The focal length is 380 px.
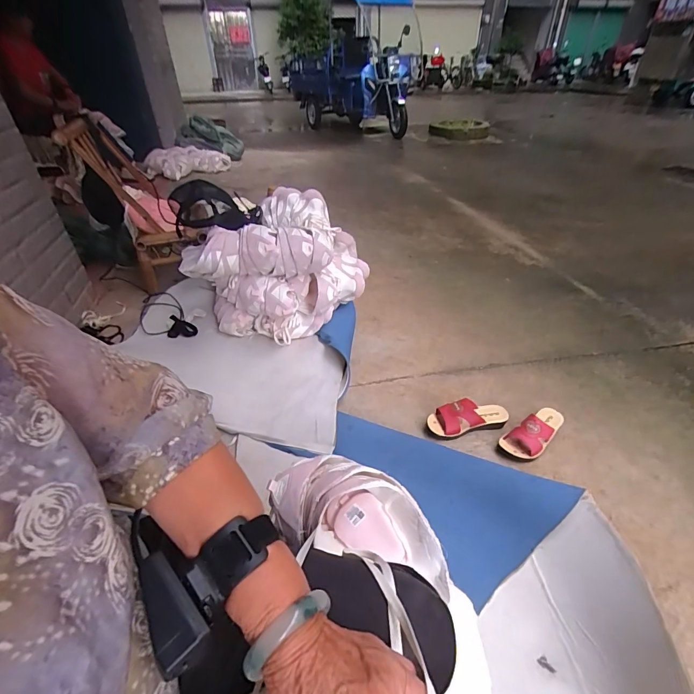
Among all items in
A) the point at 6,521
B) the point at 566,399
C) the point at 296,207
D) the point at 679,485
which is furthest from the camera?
the point at 296,207

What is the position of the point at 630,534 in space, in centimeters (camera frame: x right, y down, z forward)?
(60.0, 39.5, 79.7)

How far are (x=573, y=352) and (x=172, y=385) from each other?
136.8 cm

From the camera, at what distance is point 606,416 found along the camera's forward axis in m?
1.07

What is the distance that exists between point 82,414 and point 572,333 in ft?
5.06

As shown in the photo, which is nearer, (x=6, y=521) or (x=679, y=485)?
(x=6, y=521)

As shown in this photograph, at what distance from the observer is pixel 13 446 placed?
0.582 feet

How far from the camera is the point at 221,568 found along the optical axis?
25.5cm

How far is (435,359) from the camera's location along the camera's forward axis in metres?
1.22

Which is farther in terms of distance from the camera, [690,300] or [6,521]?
[690,300]

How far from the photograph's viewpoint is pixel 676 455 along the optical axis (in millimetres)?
974

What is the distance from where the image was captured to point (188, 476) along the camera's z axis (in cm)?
27.3

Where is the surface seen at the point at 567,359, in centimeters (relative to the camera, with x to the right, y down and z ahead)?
(73.7, 4.0, 126.0)

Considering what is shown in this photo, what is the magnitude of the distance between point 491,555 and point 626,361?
925mm

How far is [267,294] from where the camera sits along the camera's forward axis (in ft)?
3.77

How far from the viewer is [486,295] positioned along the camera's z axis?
1.62m

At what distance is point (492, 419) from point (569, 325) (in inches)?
27.73

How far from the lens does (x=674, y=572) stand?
746 mm

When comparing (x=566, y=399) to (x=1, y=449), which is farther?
(x=566, y=399)

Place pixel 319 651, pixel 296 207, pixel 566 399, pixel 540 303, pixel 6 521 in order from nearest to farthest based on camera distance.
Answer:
pixel 6 521
pixel 319 651
pixel 566 399
pixel 296 207
pixel 540 303

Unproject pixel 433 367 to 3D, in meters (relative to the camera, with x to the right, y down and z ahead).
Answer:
(0.274, 0.066, 1.197)

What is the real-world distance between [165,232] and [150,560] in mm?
1335

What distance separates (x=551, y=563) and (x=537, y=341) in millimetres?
819
